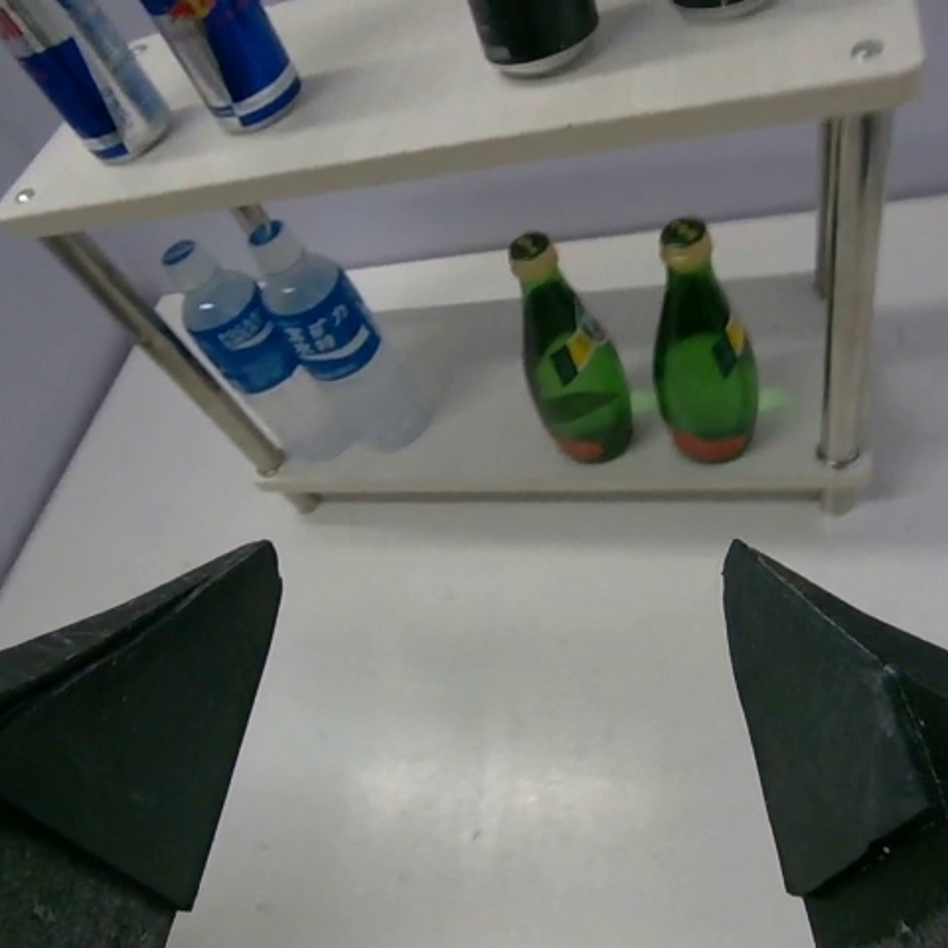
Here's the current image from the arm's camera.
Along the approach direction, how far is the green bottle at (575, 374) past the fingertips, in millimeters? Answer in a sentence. Along the tool axis, the green bottle at (575, 374) sits beyond the tool tip by 289 millimeters.
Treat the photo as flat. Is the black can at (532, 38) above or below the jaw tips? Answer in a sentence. In the photo, the black can at (532, 38) is above the jaw tips.
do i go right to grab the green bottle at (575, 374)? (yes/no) Yes
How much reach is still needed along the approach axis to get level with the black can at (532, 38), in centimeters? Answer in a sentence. To be level with the black can at (532, 38), the gripper must still advance 28.9 centimeters.
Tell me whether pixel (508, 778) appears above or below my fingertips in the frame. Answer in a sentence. In the frame, pixel (508, 778) is below the fingertips.
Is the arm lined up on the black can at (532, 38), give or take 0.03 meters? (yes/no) Yes
